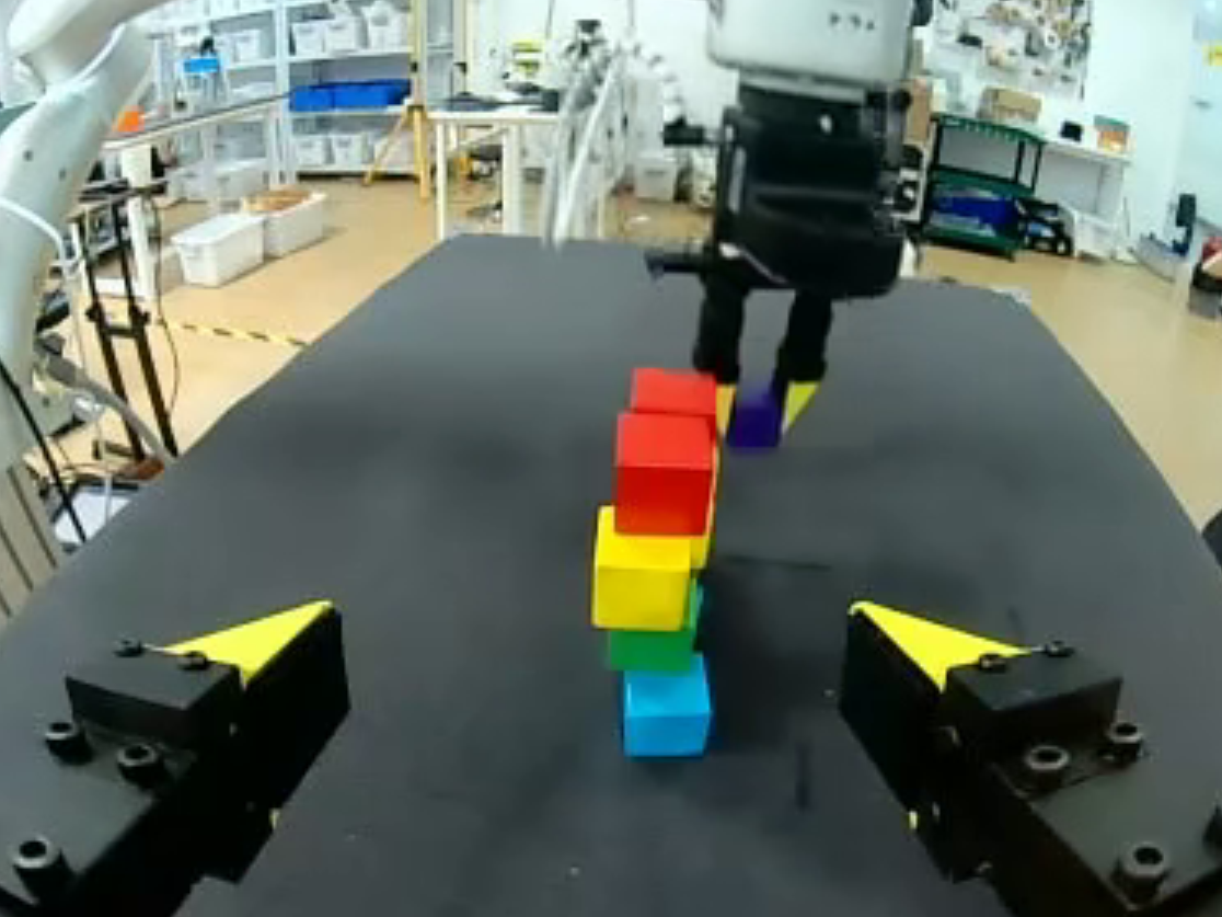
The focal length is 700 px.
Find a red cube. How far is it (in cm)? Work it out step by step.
Location: (658, 451)
Endpoints: (665, 415), (665, 534)
Apparent span = 534 − 415 = 119 px
Physical span ≈ 3.9 cm
Depth = focal length × physical span ÷ apparent span = 700 × 3.9 ÷ 119 = 22.9 cm
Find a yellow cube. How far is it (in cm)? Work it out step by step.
Location: (638, 573)
Endpoints: (595, 567), (690, 578)
Apparent span = √((690 − 595)² + (578 − 567)²) = 96 px
Physical span ≈ 3.0 cm
Depth = focal length × physical span ÷ apparent span = 700 × 3.0 ÷ 96 = 21.9 cm
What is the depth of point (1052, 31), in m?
3.727
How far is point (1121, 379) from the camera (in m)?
2.330
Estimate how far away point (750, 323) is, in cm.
60.5
